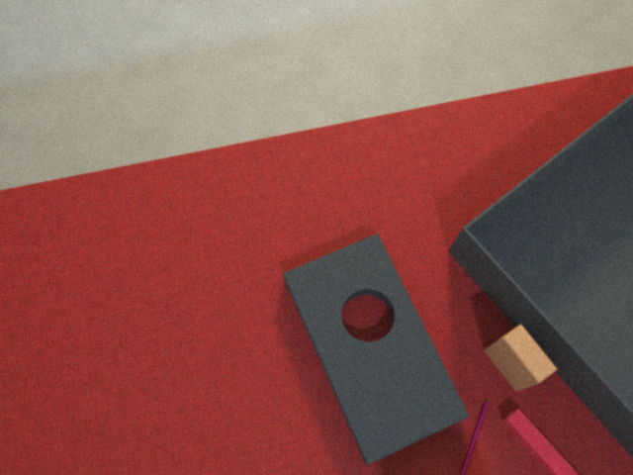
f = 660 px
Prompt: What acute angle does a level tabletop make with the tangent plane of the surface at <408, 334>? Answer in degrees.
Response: 0

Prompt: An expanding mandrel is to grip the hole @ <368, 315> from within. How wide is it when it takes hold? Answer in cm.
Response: 3.7

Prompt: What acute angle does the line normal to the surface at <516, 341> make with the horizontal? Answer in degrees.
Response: 90

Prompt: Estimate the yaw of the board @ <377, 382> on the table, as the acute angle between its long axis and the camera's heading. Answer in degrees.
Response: 24

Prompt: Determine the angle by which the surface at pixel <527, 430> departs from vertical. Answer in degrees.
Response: 89

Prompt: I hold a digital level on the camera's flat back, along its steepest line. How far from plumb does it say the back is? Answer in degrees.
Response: 71

